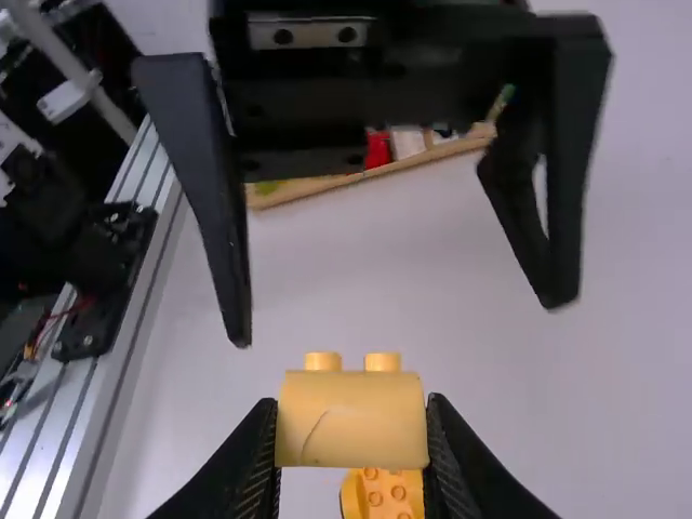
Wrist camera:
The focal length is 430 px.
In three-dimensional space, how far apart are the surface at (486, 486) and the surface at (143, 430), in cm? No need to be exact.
Roughly 42 cm.

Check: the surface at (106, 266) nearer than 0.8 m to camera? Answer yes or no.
yes

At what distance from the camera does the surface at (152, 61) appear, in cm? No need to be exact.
The depth is 11 cm.

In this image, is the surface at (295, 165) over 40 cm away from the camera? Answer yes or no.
no

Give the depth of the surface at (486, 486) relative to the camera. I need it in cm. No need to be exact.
Estimated at 6 cm.

